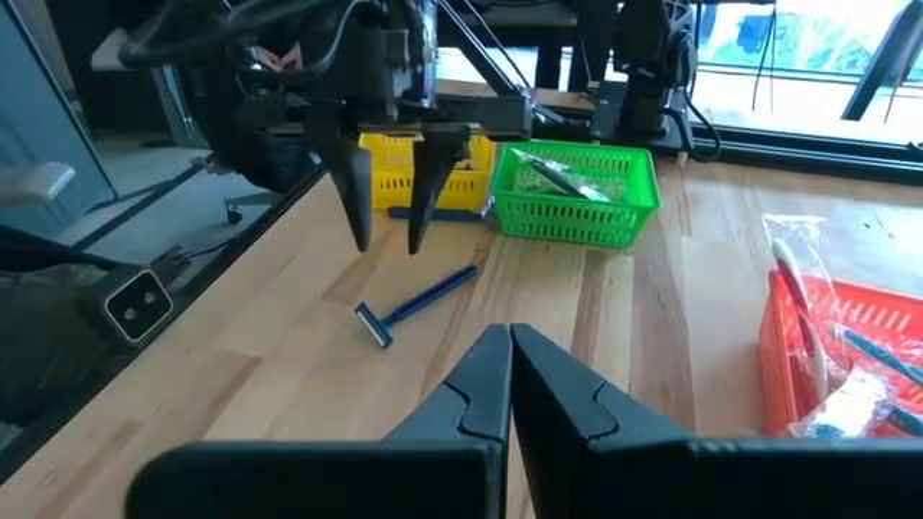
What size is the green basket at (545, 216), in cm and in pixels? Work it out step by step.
Physical size ≈ 15.4 cm
Opposite edges: (491, 186), (659, 201)
Size in the image = √((659 - 491)² + (201 - 186)²) = 169 px
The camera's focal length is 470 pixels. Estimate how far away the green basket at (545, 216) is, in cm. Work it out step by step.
Distance from the camera = focal length · physical size / size in the image = 470 · 15.4 / 169 = 42.8 cm
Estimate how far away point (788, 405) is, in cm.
25.9
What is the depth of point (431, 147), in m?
0.287
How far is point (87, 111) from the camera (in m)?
2.487
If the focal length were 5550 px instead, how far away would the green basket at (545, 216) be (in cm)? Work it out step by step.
Distance from the camera = focal length · physical size / size in the image = 5550 · 15.4 / 169 = 505.7 cm
